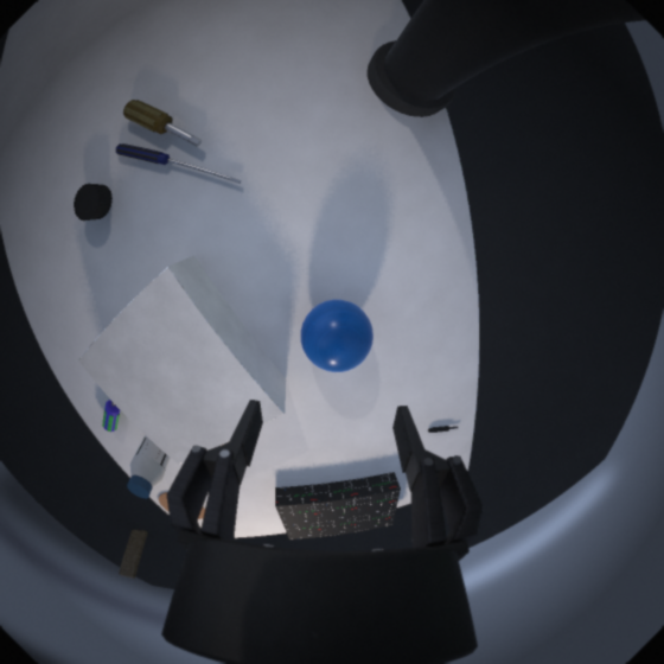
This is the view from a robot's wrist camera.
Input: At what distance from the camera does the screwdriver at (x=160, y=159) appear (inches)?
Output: Roughly 7.3 in.
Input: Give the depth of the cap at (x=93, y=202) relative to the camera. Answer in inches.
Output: Roughly 6.8 in.
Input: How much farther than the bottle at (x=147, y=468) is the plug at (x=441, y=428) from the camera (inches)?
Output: Roughly 4.5 in.
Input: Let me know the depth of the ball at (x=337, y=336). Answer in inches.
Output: Roughly 8.6 in.
